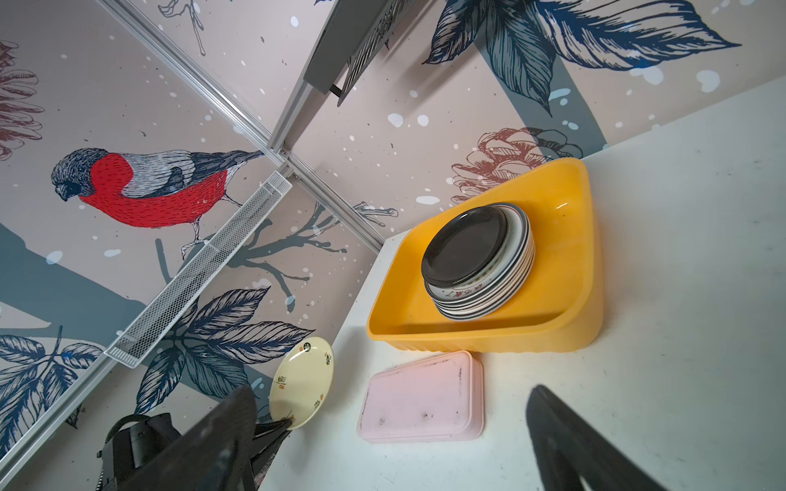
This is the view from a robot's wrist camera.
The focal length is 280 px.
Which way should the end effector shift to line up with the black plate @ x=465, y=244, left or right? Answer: right
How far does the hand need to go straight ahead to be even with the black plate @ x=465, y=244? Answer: about 32.1 cm
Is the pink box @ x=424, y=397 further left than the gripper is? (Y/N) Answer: N
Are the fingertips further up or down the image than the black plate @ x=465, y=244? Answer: down
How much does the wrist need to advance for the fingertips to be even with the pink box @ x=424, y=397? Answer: about 16.8 cm
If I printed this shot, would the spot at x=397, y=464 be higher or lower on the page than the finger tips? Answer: lower
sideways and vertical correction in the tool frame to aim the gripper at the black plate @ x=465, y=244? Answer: 11.9 cm to the right, 11.1 cm down
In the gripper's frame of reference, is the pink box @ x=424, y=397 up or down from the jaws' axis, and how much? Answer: 23.8 cm down
